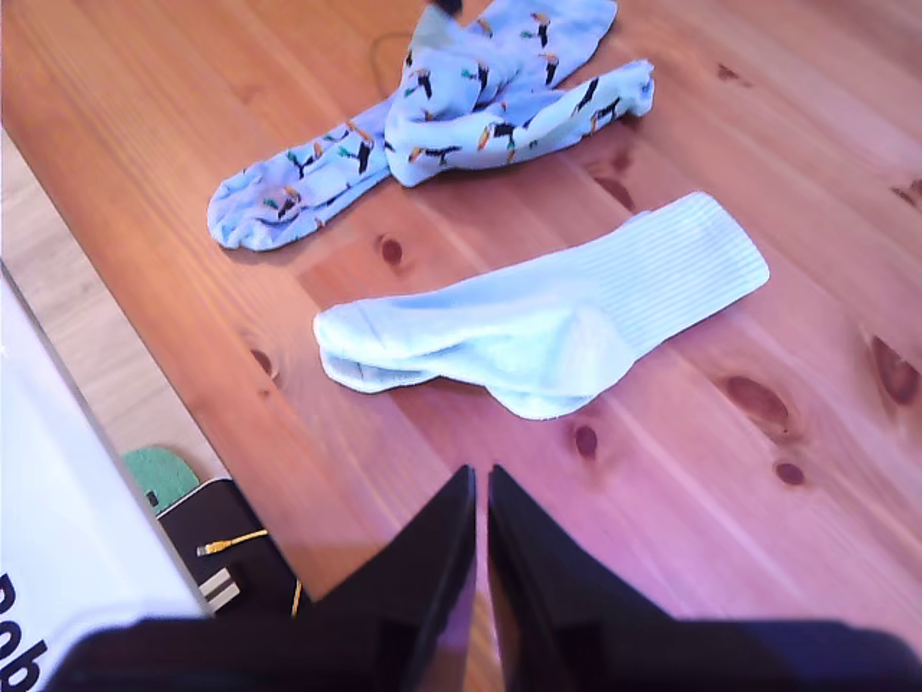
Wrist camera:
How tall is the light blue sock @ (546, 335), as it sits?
It stands 7.0 cm high.

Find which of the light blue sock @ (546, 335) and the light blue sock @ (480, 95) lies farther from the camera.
The light blue sock @ (480, 95).

